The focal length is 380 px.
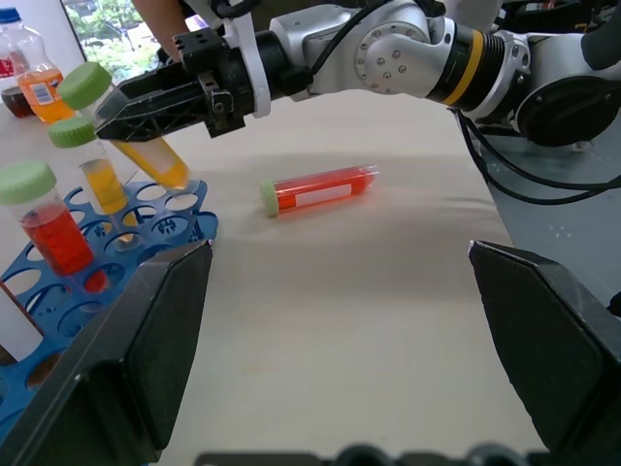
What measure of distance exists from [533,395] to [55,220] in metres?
0.276

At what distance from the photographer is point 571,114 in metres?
0.276

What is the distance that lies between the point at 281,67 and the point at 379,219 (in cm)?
16.0

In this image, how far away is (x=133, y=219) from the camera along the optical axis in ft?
1.056

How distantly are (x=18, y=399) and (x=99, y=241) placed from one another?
12.7 centimetres

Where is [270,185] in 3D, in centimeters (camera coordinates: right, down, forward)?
(-3.7, -4.5, 35.9)

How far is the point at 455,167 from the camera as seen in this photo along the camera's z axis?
0.408 meters

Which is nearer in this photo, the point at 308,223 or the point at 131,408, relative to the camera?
the point at 131,408

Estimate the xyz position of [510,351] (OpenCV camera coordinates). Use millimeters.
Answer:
(43, 25, 81)

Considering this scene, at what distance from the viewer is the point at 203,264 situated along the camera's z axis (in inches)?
3.69

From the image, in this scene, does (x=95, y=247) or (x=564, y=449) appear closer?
(x=564, y=449)

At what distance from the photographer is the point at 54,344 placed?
8.89 inches

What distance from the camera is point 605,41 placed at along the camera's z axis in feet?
0.835

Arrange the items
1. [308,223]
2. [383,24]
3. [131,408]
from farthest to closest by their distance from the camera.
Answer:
[308,223] → [383,24] → [131,408]

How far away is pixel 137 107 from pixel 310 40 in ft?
0.404

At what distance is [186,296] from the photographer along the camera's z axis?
0.266 feet

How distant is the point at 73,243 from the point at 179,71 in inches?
5.54

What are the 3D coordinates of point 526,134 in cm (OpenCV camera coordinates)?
(17.1, -7.9, 29.9)

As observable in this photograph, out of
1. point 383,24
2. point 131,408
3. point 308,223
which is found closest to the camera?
point 131,408

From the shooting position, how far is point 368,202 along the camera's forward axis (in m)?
0.377

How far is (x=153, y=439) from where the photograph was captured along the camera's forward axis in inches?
2.65

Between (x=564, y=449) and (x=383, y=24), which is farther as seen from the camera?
(x=383, y=24)

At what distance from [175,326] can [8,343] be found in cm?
19.9
